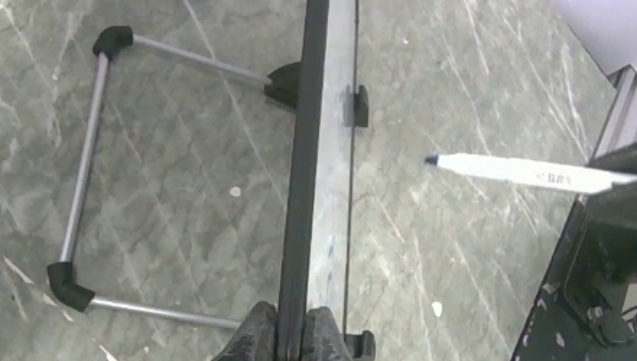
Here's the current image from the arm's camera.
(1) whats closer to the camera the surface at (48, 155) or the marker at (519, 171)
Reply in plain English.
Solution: Going with the marker at (519, 171).
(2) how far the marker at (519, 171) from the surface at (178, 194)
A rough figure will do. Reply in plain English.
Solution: About 18 centimeters, straight-line.
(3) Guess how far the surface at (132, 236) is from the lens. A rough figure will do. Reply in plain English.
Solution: Roughly 31 centimeters from the viewpoint.
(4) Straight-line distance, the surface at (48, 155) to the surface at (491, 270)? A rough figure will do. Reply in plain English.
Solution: Approximately 31 centimeters.
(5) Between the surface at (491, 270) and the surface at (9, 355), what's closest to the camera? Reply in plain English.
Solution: the surface at (9, 355)
